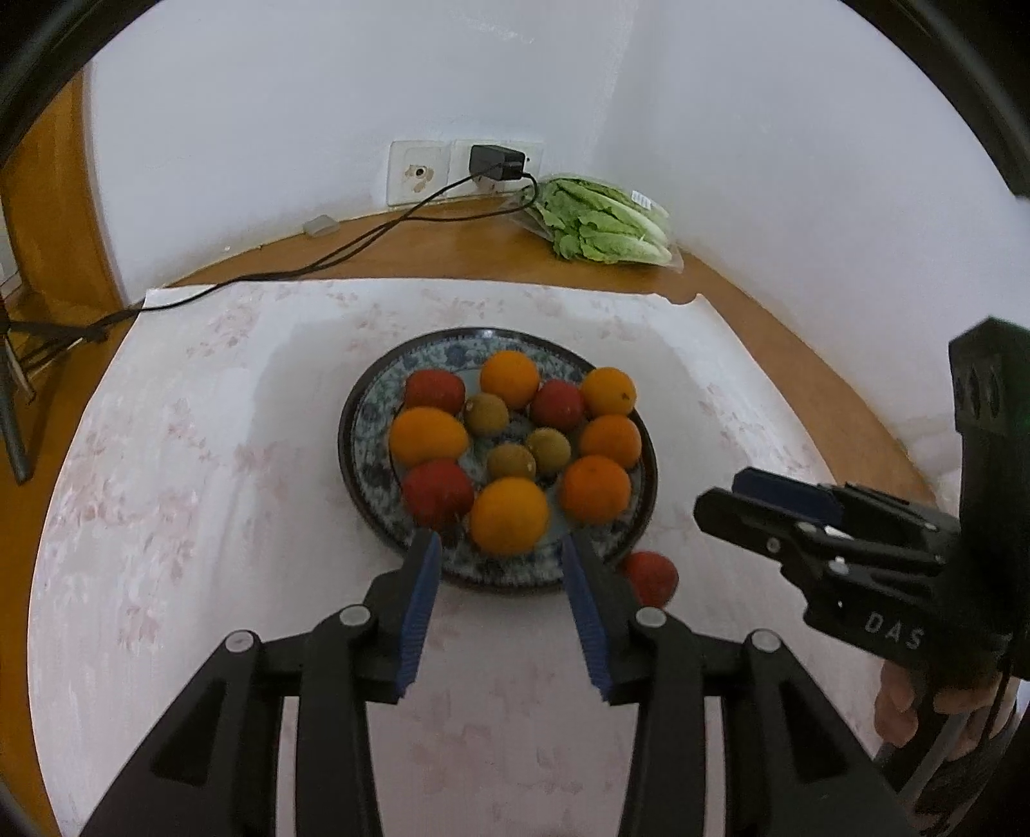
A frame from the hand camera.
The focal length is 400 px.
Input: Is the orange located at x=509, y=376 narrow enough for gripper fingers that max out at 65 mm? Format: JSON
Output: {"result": true}
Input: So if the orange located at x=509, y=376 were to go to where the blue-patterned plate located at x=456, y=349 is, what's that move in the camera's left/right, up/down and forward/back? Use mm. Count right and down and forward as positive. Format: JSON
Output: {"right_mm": -34, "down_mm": -23, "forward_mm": 32}
